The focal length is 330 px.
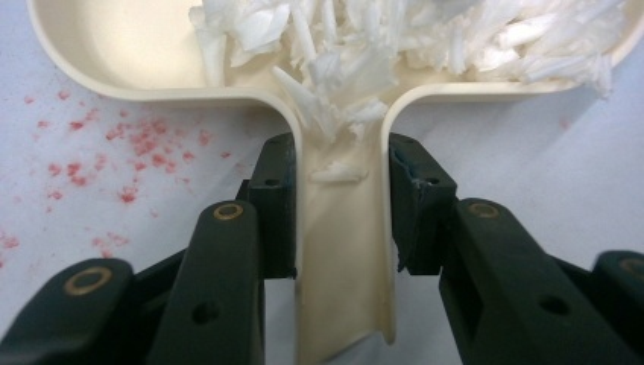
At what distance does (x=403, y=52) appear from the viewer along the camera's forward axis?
9.6 cm

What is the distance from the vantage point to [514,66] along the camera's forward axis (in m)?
0.092

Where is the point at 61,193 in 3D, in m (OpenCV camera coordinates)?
(-0.090, 0.004, 0.112)

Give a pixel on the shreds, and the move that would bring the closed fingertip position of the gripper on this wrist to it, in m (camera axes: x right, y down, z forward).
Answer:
[395,46], offset (0.015, -0.031, -0.021)

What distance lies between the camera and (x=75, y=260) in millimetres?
113

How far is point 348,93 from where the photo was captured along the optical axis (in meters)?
0.091

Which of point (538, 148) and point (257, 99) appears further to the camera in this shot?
point (538, 148)

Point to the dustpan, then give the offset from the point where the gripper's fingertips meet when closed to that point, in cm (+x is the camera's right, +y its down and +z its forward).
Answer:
(345,251), offset (0.2, 2.5, -1.0)

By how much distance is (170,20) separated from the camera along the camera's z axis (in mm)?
104

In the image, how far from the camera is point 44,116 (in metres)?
0.112

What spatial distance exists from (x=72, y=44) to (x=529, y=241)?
0.127 m

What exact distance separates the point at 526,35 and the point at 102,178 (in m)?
0.140

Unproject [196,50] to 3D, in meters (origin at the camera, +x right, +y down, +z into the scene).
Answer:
(-0.040, -0.042, 0.104)

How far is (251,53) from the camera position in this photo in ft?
0.324

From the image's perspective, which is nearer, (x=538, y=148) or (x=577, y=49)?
(x=577, y=49)

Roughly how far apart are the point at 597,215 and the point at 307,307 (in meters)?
0.100

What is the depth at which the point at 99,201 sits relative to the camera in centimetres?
11.2
